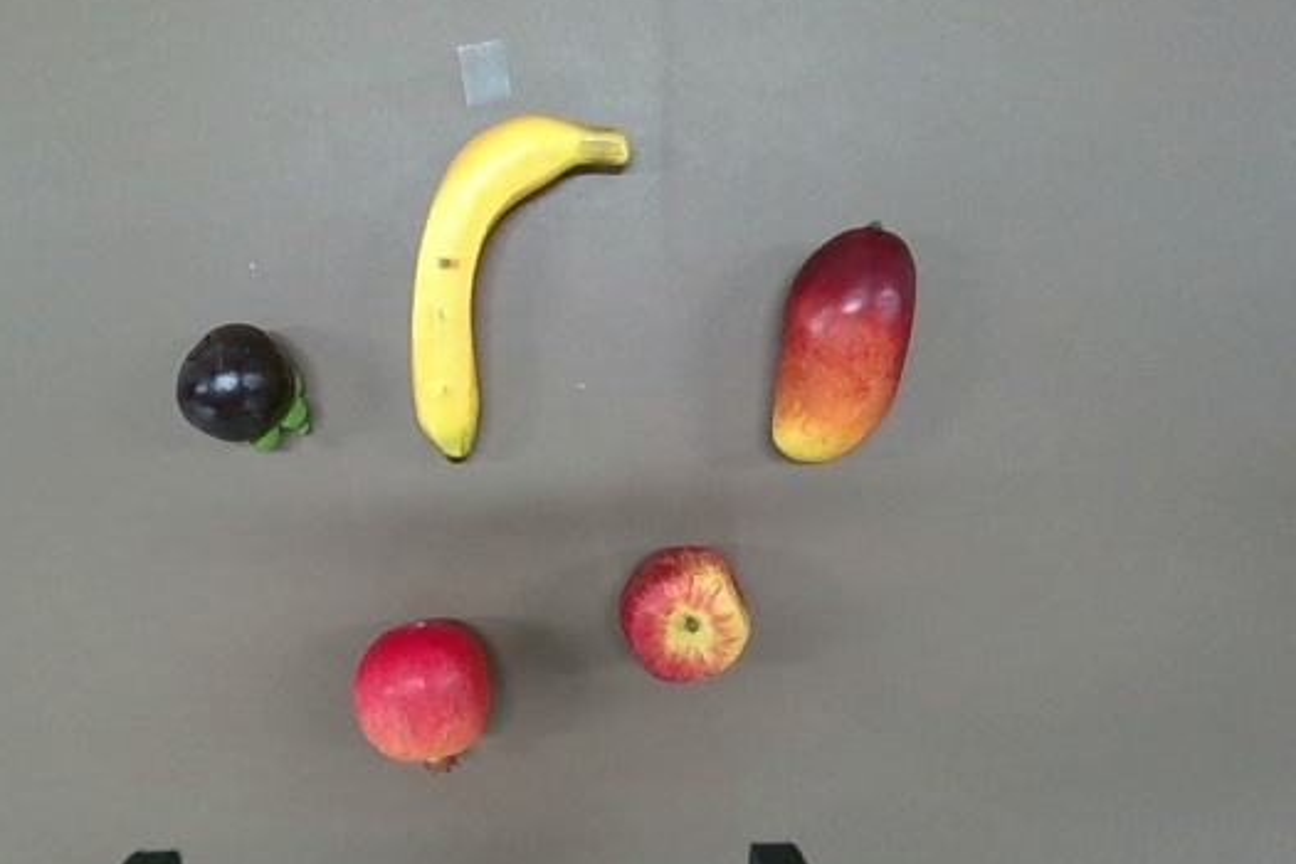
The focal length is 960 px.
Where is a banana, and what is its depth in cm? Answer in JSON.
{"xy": [517, 156], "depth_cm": 47.6}
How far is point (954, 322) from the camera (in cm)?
51.6
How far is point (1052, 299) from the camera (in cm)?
51.1
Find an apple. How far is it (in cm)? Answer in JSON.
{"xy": [682, 606], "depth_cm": 49.6}
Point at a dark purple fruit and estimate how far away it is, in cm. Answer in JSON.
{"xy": [238, 386], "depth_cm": 49.0}
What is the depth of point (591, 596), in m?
0.564
